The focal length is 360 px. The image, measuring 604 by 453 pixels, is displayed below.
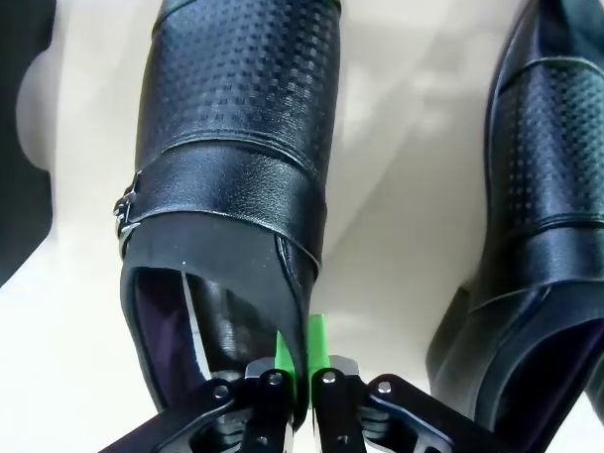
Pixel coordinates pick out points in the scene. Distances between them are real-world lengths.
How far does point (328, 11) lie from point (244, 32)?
0.118 feet

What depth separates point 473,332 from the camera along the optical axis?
14.9 cm

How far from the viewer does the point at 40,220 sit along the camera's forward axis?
18.6 cm

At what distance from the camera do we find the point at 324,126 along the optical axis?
121 mm

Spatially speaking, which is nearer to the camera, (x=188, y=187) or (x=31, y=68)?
(x=188, y=187)

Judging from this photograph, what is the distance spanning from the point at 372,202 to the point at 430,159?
39 mm

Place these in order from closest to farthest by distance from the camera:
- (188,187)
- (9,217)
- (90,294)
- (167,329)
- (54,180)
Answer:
1. (188,187)
2. (167,329)
3. (9,217)
4. (54,180)
5. (90,294)

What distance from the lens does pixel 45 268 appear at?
214 mm

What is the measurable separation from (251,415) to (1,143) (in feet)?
0.60

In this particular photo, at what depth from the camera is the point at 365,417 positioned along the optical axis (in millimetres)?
95

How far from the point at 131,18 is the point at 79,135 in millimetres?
74

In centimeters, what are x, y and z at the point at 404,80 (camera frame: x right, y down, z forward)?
(5.1, -7.3, 16.6)

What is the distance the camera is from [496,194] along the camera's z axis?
0.16 meters

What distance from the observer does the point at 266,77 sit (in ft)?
0.36

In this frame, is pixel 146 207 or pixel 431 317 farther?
pixel 431 317

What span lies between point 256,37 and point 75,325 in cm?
23.9

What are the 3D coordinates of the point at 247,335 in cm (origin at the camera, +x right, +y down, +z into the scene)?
(-2.3, 4.5, 14.5)

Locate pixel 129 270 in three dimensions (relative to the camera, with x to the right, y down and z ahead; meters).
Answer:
(-0.053, 0.013, 0.102)

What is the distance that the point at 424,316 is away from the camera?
0.21m

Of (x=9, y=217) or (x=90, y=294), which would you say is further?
(x=90, y=294)

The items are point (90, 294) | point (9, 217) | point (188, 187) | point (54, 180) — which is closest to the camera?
point (188, 187)

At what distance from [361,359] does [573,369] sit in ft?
0.43

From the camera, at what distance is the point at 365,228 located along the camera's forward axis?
193 millimetres
